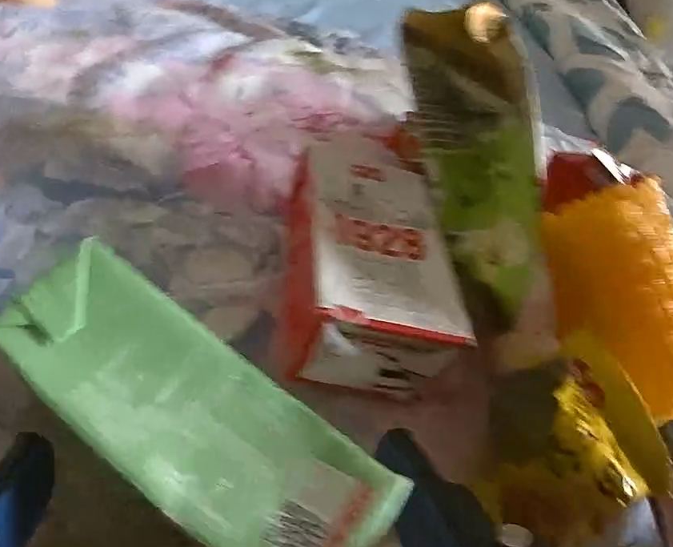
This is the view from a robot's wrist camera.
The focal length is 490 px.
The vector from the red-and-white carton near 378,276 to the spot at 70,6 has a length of 45.0 centimeters.
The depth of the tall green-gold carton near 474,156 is 16.2 centimeters.
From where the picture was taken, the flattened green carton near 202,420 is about 8.3 centimeters away.
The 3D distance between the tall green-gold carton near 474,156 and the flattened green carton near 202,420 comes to 12.5 centimeters.
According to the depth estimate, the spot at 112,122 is 20.7 centimeters from the camera.
